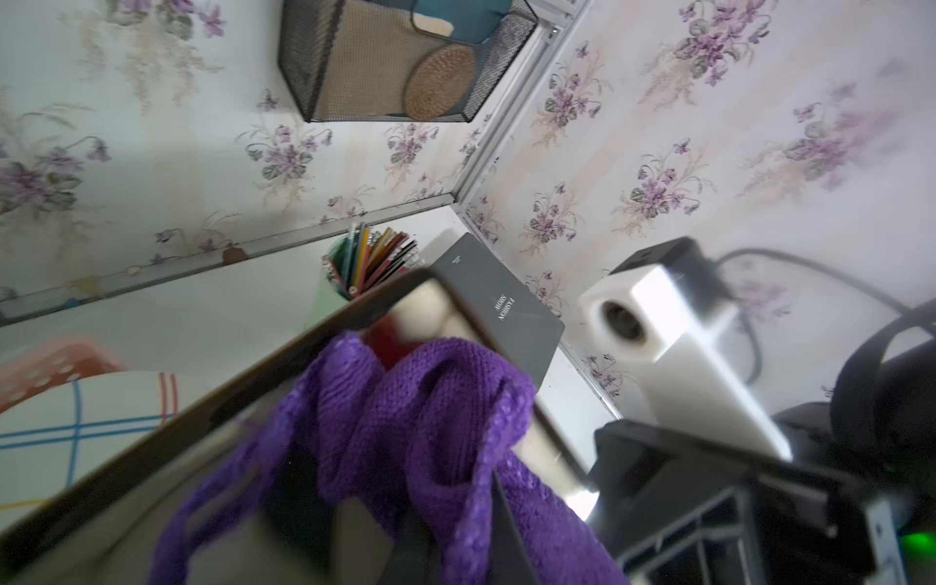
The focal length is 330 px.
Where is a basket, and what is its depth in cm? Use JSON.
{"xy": [365, 68], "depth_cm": 30.8}
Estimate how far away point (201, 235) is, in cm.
44.2
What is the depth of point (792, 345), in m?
0.54
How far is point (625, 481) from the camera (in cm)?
14.2
